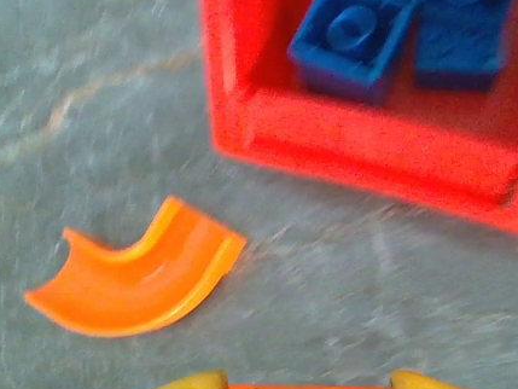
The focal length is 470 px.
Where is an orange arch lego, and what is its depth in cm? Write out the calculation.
Pixel: (134, 289)
Opposite edges: (94, 334), (178, 200)
Size in pixels = √((178 − 94)² + (334 − 200)²) = 158 px
True size ≈ 6.2 cm
Distance = focal length × true size / size in pixels = 470 × 6.2 / 158 = 18.4 cm
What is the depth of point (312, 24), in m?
0.163
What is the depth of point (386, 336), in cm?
18.1
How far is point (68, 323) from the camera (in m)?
0.186
